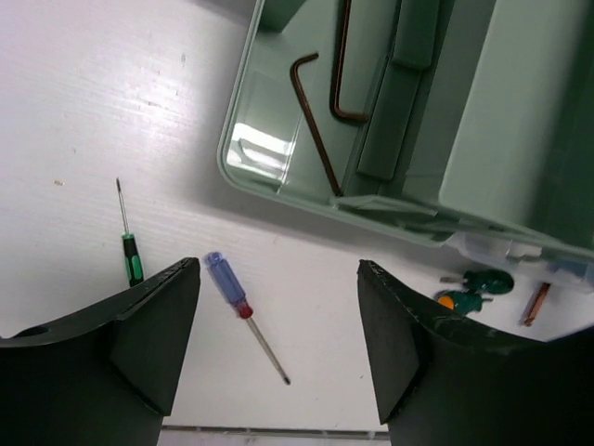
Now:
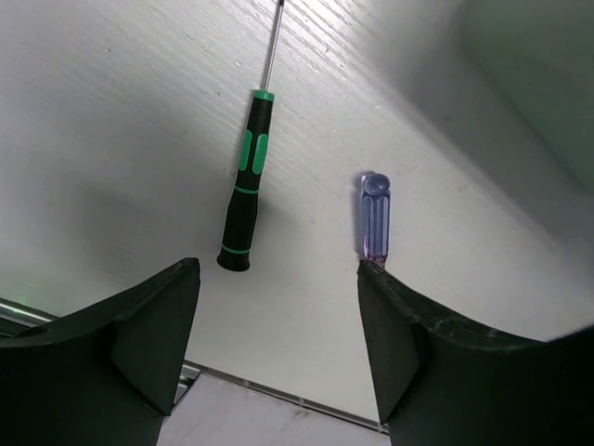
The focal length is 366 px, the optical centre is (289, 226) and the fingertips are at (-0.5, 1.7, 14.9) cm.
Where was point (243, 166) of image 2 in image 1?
[130, 277]
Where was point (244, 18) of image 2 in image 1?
[103, 202]
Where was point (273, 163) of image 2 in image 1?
[149, 268]
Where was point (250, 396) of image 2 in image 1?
[203, 438]
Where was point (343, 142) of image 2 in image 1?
[187, 242]
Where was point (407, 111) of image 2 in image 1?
[216, 212]
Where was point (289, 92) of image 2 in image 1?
[142, 228]
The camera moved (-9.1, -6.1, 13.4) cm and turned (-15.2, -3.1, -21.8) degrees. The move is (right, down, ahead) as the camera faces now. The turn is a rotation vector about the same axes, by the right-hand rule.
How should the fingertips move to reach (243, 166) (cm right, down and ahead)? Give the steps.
In image 1: (130, 277)
Lens distortion: small
Corrected for the turn = (130, 277) rotated by (15.2, 3.1, 21.8) degrees = (161, 122)
Parallax in x = 161 - 243 = -82 px
Pixels from centre = 161 - 289 = -128 px
Depth = (focal length * move right - pixels from centre * move ahead) / parallax = (366 * (-9.1) - (-128) * 13.4) / (-82) = (-3330.6 - (-1715.2)) / (-82) = -1615.4 / (-82) = 19.7 cm
Right of the camera = (x - centre x) * depth / focal length = (243 - 289) * 19.7 / 366 = -2.5 cm
Down from the camera = (y - centre y) * depth / focal length = (166 - 226) * 19.7 / 366 = -3.2 cm
From the fingertips = (right, down, depth) - fingertips = (-2.5, -3.2, 19.7) - (-0.5, 1.7, 14.9) = (-2.0, -4.9, 4.8) cm
Between the fingers? no
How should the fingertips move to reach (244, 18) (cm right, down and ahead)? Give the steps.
In image 1: (103, 202)
Lens distortion: small
Corrected for the turn = (103, 202) rotated by (15.2, 3.1, 21.8) degrees = (155, 35)
Parallax in x = 155 - 244 = -89 px
Pixels from centre = 155 - 289 = -134 px
Depth = (focal length * move right - pixels from centre * move ahead) / parallax = (366 * (-9.1) - (-134) * 13.4) / (-89) = (-3330.6 - (-1795.6)) / (-89) = -1535 / (-89) = 17.2 cm
Right of the camera ≈ -2.2 cm
Down from the camera ≈ -9.9 cm
From the fingertips = (right, down, depth) - fingertips = (-2.2, -9.9, 17.2) - (-0.5, 1.7, 14.9) = (-1.7, -11.6, 2.3) cm
Between the fingers? no
